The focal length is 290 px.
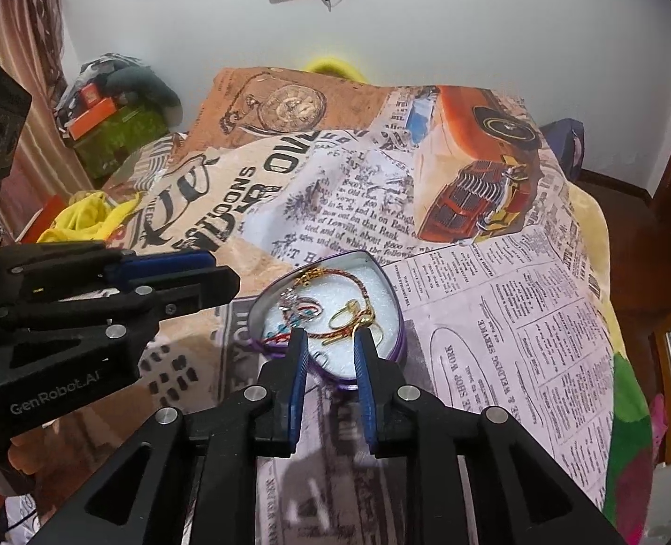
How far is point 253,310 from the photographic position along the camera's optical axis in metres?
0.188

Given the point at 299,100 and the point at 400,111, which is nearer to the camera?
the point at 299,100

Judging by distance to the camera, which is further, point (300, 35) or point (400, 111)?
point (300, 35)

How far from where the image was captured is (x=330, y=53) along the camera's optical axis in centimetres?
103.6

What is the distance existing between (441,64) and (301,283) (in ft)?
4.232

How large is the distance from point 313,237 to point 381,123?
36.0 cm

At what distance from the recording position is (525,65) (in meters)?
0.832

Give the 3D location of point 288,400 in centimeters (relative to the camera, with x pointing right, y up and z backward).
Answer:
(-1.3, -3.6, -7.6)

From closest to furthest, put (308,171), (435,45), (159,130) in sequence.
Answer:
1. (308,171)
2. (435,45)
3. (159,130)

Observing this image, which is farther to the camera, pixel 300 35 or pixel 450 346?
pixel 300 35

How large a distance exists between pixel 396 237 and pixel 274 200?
0.120m

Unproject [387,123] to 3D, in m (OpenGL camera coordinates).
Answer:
(0.104, 0.290, -0.507)

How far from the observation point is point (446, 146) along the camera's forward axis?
435mm

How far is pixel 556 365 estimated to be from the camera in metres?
0.153

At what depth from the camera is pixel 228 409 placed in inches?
2.72

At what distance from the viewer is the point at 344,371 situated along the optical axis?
15.4 centimetres

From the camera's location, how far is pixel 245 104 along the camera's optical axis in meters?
0.491

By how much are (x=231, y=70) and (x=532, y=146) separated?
66.9cm

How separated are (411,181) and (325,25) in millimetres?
1181

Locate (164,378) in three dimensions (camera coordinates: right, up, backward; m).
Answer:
(-0.118, -0.075, -0.167)

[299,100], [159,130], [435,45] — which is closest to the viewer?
[299,100]

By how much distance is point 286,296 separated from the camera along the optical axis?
206 millimetres
